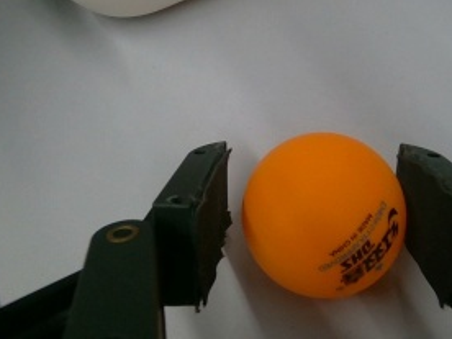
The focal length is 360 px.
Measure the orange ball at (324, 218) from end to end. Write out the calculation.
Real span ≈ 3.5 cm
Endpoints: (324, 133), (324, 297)
Apparent span = 297 - 133 = 164 px
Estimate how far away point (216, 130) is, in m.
0.13
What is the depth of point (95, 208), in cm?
11.6
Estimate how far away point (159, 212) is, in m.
0.06
